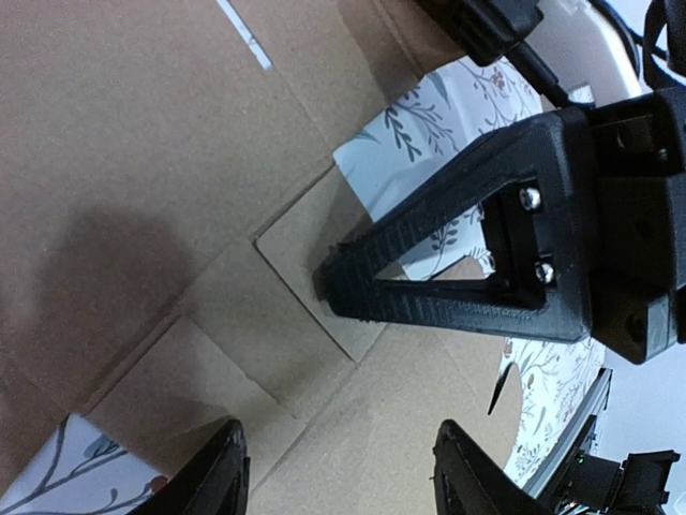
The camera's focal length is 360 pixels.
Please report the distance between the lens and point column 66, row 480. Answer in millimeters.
66 mm
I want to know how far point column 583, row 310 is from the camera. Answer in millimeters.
84 mm
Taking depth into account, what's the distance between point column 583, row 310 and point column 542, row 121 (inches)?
2.0 in
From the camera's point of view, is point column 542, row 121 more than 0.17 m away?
no
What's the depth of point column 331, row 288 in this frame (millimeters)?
108 mm
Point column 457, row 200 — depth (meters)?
0.092 m
